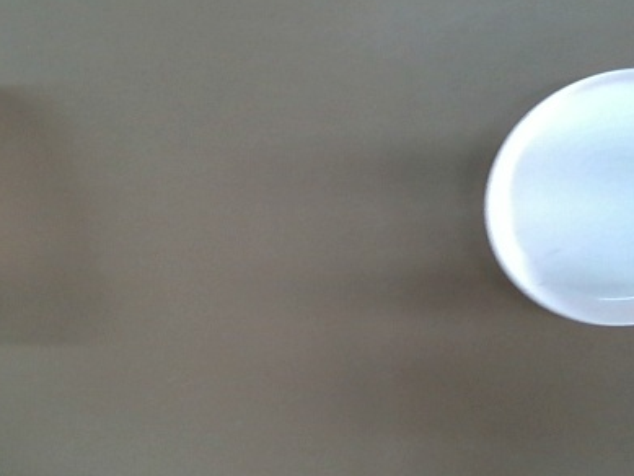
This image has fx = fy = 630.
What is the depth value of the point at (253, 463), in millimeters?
Around 616mm.
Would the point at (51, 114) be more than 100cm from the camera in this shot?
no
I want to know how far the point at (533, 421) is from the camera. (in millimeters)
Approximately 521mm.
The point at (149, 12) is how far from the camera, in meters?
0.521m or so.
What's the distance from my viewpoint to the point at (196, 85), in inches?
20.7in or so.
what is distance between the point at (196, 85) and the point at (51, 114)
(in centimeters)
I'd say 14.8cm.
